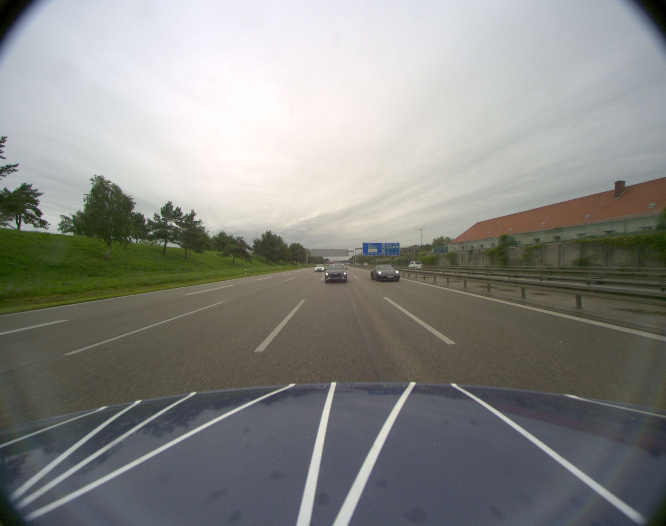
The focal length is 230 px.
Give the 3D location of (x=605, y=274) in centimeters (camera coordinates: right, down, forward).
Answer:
(2802, 87, 2414)

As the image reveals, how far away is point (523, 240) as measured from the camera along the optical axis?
42.9 metres

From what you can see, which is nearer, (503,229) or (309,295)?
(309,295)

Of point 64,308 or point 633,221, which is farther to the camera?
point 633,221

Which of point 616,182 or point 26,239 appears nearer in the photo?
point 26,239

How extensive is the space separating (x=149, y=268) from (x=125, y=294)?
16.1 m

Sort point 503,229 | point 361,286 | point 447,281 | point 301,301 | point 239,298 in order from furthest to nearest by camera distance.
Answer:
point 503,229 → point 447,281 → point 361,286 → point 239,298 → point 301,301

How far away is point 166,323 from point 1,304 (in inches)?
458

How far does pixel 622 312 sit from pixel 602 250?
27377 mm

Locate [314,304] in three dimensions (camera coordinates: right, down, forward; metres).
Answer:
(-0.81, 1.59, 9.61)

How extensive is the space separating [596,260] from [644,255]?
14.3 feet

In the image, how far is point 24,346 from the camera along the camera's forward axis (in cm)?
531

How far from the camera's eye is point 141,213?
166 ft

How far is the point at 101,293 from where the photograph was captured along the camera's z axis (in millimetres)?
15754

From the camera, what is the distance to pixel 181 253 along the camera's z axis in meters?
46.2

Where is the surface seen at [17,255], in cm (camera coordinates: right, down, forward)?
(-2686, -85, 1982)

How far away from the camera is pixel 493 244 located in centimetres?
5045

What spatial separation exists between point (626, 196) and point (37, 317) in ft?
187

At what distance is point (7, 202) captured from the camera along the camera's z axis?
761 inches

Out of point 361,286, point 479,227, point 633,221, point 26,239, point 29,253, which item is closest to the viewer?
point 361,286

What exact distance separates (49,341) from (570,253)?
42.2m

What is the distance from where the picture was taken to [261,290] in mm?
15189

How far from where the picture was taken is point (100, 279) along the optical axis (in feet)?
65.3
